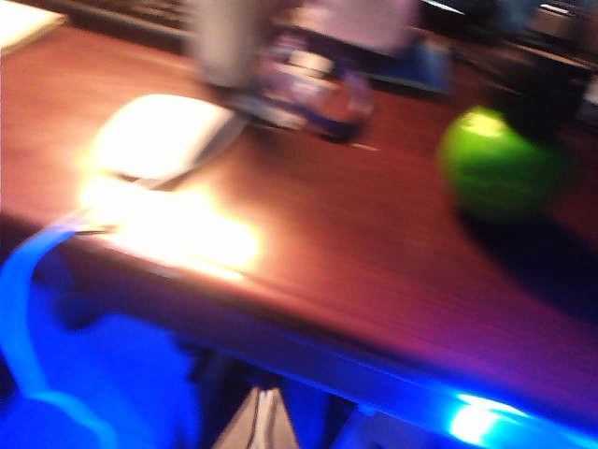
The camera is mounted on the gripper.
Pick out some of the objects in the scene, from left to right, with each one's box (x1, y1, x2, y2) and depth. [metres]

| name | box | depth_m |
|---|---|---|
| white paper | [0, 0, 66, 54] | 0.414 |
| white computer mouse | [93, 94, 247, 181] | 0.308 |
| gray cup | [188, 0, 276, 88] | 0.374 |
| green apple | [439, 107, 570, 223] | 0.272 |

